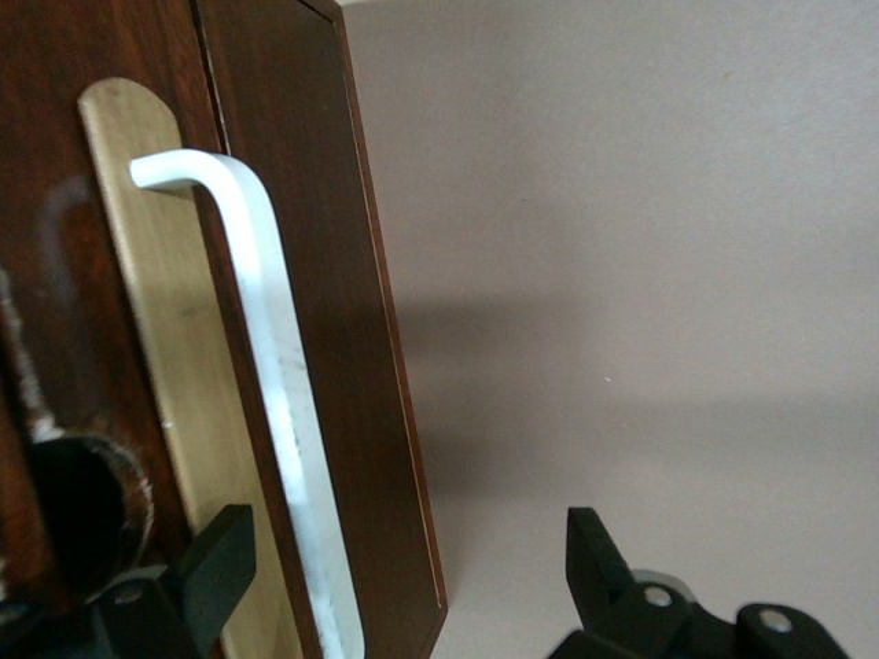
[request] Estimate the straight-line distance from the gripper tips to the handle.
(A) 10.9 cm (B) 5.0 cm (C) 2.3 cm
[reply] (A) 10.9 cm
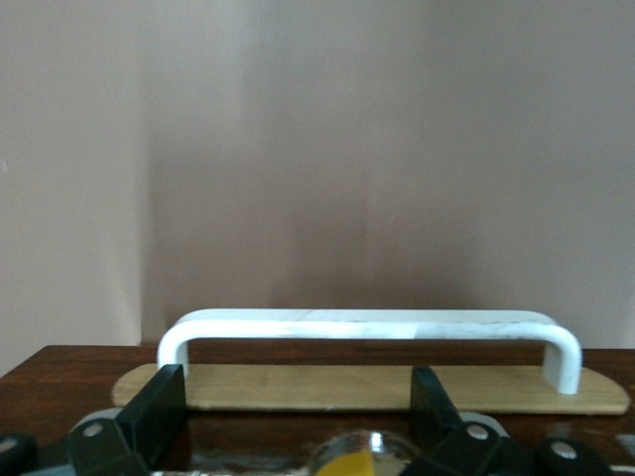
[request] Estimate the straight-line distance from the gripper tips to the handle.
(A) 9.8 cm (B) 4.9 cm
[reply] (B) 4.9 cm
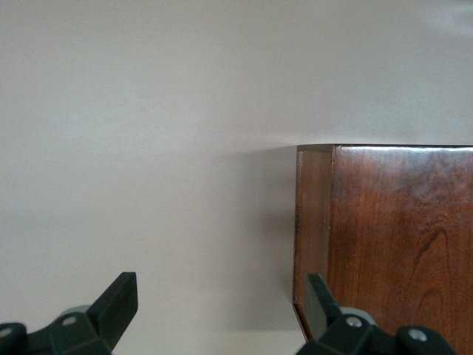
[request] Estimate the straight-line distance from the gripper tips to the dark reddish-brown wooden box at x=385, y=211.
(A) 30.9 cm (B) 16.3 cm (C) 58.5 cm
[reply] (A) 30.9 cm
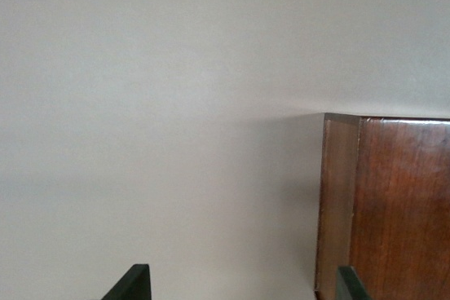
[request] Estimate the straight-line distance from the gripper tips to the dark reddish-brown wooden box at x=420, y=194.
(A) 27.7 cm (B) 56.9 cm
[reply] (A) 27.7 cm
